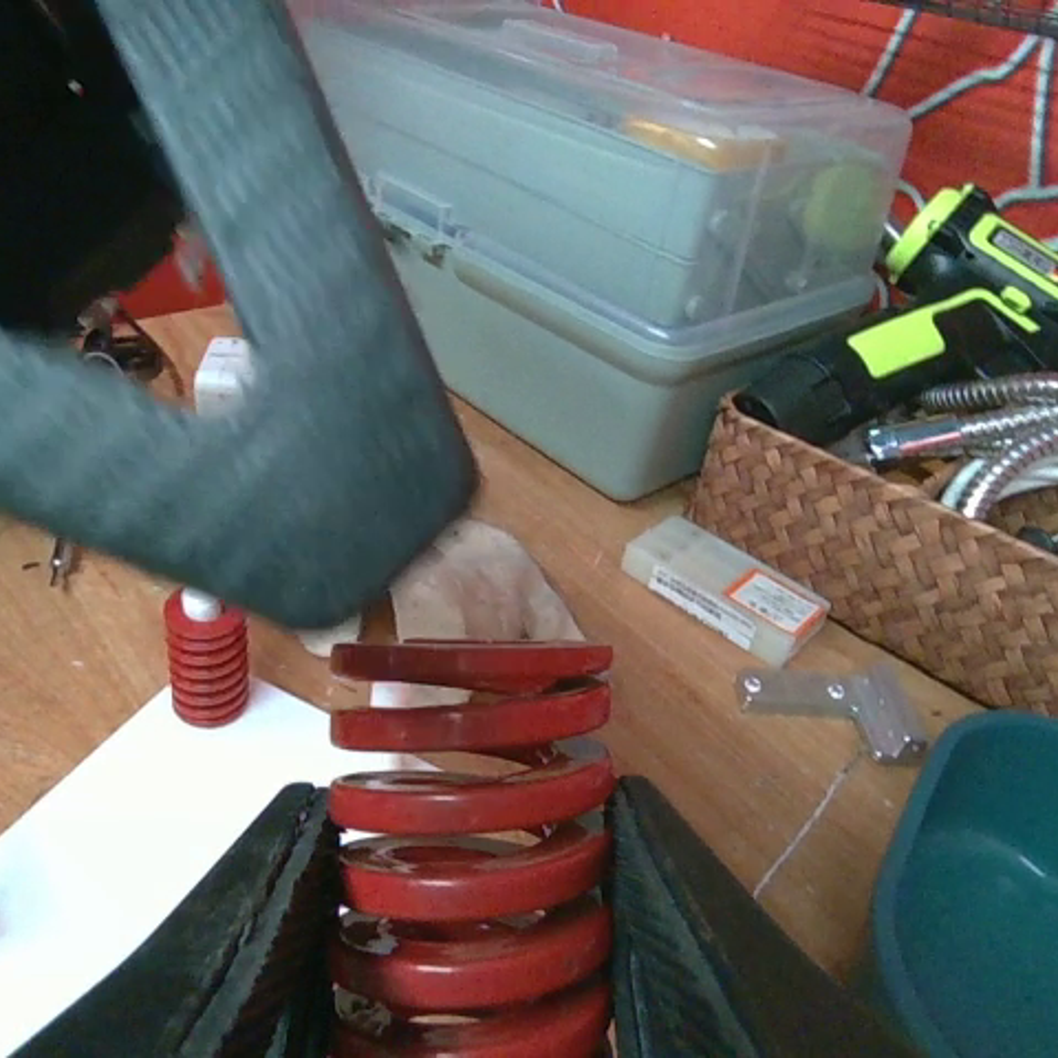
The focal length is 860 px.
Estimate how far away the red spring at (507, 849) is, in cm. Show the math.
Real size ~ 2.5 cm
Opposite edges: (344, 849), (607, 849)
Size in pixels = 607 - 344 = 263 px
Depth = focal length * real size / size in pixels = 860 * 2.5 / 263 = 8.2 cm
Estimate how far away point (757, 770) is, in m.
0.364
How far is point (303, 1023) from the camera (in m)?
0.078
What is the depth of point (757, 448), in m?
0.434
